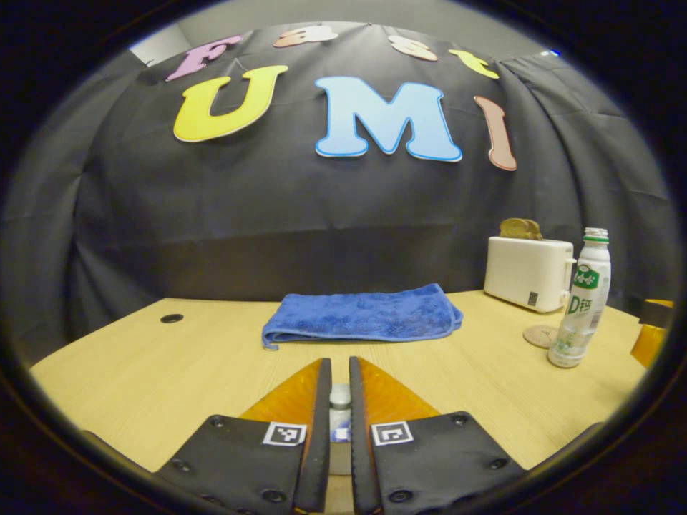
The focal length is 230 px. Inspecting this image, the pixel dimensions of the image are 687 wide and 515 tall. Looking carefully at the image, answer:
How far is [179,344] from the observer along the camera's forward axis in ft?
0.991

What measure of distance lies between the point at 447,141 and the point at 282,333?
2.189ft

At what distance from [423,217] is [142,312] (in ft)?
2.593

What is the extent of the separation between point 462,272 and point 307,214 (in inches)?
17.46

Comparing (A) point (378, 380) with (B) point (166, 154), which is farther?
(B) point (166, 154)

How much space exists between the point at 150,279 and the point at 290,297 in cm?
47.7

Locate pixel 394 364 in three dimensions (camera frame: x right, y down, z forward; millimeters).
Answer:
(72, 168, 280)

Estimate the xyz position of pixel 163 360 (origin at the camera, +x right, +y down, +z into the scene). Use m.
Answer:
(-0.281, 0.182, 0.240)

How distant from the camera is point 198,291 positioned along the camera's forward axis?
1.776 feet

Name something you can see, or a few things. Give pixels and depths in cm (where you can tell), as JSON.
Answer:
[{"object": "toaster", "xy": [527, 273], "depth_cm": 39.5}, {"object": "coaster", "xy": [539, 335]}]

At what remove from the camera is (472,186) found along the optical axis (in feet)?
1.760

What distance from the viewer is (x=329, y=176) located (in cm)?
50.7

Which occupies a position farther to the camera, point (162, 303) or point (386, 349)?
point (162, 303)

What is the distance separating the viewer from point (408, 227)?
537 mm

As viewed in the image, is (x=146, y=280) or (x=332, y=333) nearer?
(x=332, y=333)

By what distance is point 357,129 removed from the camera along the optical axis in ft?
1.625

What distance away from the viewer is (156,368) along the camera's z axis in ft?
0.707

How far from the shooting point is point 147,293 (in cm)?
52.7
